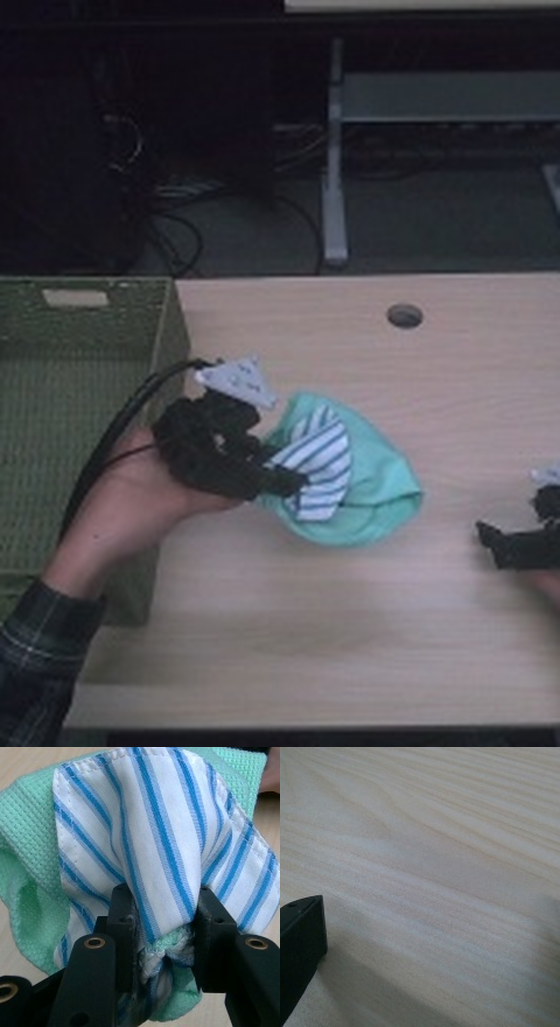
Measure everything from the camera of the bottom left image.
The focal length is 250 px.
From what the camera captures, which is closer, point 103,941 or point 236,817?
point 103,941

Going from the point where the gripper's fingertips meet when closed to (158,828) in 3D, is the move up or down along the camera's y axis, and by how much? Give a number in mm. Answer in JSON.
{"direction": "up", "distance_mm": 27}

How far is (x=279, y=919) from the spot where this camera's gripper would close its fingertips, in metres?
0.227

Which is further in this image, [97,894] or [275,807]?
[275,807]

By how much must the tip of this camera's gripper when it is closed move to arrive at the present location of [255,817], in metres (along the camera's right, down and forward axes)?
(0.148, -0.101, 0.228)

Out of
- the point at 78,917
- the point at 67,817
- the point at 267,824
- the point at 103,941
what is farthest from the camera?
the point at 267,824

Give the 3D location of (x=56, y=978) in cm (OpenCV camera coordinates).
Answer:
(-2.3, 2.5, 6.8)

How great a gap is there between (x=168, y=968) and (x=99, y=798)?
0.229ft

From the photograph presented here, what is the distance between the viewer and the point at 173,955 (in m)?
0.088

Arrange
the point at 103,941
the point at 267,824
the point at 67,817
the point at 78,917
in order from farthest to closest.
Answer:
the point at 267,824 > the point at 78,917 > the point at 67,817 > the point at 103,941

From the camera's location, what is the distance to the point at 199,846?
91mm

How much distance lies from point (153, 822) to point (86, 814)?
0.102 feet

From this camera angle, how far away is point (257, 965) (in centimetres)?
6.2

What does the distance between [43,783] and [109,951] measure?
3.23 inches

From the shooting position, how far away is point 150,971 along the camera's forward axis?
0.282 feet

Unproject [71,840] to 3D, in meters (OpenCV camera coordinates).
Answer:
(-0.028, -0.019, 0.102)

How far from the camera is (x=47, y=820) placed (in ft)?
0.358

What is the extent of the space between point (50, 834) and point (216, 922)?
0.078 m

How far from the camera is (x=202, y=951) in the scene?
0.081 metres

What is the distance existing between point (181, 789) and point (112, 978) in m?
0.067

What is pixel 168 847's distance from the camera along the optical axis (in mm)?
85

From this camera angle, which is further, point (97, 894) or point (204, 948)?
point (97, 894)

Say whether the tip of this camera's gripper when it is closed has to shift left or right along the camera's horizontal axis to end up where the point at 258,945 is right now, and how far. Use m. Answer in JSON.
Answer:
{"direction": "right", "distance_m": 0.025}

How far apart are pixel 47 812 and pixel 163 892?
0.207ft

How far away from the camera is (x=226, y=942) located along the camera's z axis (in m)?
0.077

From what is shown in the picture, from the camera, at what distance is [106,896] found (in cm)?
11.3

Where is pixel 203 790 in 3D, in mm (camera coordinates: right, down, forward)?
(23, -35, 92)
